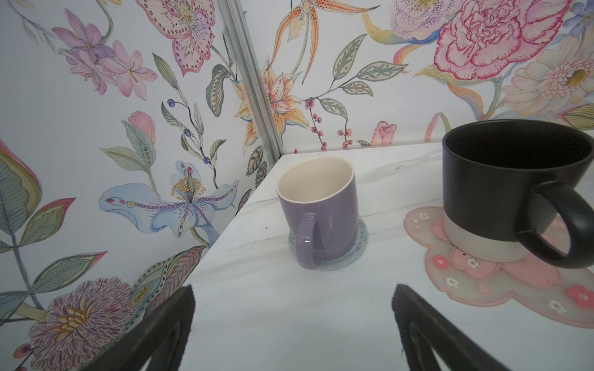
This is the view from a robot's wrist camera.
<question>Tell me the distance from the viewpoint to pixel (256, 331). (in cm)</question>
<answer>20.3</answer>
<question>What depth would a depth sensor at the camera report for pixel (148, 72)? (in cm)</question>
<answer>29.9</answer>
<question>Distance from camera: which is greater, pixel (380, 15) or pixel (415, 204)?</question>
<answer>pixel (380, 15)</answer>
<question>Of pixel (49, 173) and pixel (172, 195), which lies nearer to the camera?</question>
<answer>pixel (49, 173)</answer>
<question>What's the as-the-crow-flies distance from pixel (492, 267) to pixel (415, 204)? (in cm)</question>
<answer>10.2</answer>
